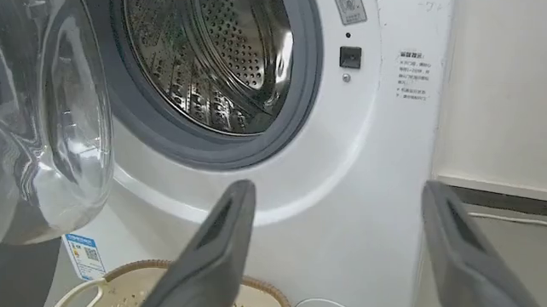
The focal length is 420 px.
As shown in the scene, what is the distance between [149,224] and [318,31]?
39.8 centimetres

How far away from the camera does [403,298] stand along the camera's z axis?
1.691ft

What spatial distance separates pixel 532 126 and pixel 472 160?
0.496ft

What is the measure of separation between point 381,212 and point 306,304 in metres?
0.21

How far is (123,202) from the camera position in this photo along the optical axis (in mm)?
658

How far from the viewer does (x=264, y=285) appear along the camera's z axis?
0.60 metres

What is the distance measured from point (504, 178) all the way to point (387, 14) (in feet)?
2.38

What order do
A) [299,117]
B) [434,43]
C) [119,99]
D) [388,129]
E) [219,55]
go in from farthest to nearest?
[219,55], [119,99], [299,117], [388,129], [434,43]

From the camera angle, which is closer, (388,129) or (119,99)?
(388,129)

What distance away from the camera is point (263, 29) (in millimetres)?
823

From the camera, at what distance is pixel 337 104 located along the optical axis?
1.500 feet

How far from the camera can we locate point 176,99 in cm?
67.7

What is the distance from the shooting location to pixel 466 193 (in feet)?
3.21

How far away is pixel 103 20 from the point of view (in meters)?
0.58

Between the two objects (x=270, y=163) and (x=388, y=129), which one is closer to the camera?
(x=388, y=129)

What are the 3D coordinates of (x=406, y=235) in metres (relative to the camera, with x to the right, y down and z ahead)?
(0.154, 0.096, 0.471)

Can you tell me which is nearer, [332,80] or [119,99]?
[332,80]

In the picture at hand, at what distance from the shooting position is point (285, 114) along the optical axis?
0.49m

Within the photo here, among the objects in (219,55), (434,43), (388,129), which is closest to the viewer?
(434,43)

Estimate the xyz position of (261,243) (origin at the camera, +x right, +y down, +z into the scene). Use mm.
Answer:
(-16, 122, 571)

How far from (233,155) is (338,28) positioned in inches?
8.57

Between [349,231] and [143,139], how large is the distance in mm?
314

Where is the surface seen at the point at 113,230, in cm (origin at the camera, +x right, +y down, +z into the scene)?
(-25.3, 12.3, 70.2)
